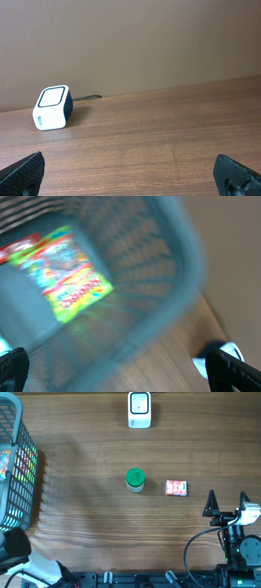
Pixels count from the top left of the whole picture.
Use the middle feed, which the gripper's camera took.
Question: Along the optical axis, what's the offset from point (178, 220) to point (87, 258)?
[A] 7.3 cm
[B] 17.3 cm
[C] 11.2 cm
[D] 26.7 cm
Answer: [B]

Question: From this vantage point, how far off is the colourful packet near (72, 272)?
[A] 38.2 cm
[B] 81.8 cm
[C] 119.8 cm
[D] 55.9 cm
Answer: [A]

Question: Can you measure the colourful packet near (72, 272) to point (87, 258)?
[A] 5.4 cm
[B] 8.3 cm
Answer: [A]

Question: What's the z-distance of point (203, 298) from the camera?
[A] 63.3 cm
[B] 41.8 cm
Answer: [A]

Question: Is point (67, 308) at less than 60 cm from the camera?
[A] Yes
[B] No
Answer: [A]

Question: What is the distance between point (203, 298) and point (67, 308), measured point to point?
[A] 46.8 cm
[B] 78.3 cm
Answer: [A]

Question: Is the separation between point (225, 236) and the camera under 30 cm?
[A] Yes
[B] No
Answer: [B]

